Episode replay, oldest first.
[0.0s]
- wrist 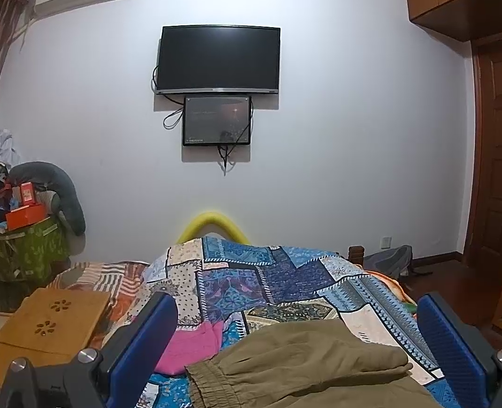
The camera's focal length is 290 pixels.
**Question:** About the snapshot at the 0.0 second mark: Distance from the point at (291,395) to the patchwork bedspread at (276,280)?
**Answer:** ~0.54 meters

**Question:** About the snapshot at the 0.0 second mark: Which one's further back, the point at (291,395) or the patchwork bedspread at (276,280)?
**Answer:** The patchwork bedspread at (276,280)

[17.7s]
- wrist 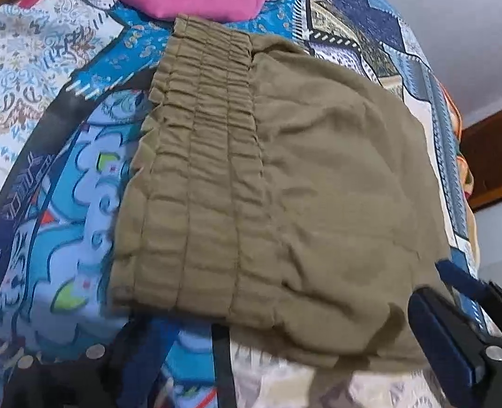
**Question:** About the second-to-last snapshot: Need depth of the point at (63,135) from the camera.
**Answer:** ~1.53 meters

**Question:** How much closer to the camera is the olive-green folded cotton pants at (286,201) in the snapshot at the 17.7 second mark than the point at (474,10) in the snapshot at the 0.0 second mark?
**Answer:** 1.05 meters

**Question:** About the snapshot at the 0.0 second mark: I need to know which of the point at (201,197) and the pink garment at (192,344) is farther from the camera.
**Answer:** The point at (201,197)

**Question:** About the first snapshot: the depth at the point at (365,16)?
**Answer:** ~1.63 meters

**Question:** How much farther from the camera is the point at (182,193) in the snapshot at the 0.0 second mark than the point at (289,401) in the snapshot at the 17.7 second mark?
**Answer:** 1.62 meters

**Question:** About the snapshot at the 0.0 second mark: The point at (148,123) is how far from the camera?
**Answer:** ~1.61 meters

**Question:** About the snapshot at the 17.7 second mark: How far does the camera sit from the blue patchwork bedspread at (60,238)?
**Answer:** ~0.11 meters

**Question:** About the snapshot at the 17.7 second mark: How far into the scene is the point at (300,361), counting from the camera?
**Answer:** ~0.11 meters

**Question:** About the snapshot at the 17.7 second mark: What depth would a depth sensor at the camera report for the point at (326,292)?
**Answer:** ~0.11 meters

